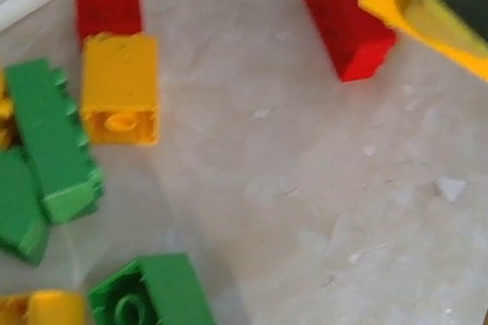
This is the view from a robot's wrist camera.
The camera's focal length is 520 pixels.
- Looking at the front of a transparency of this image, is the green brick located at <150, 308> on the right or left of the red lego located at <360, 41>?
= left
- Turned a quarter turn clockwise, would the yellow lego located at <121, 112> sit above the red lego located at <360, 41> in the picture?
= yes
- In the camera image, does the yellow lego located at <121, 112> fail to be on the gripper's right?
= yes
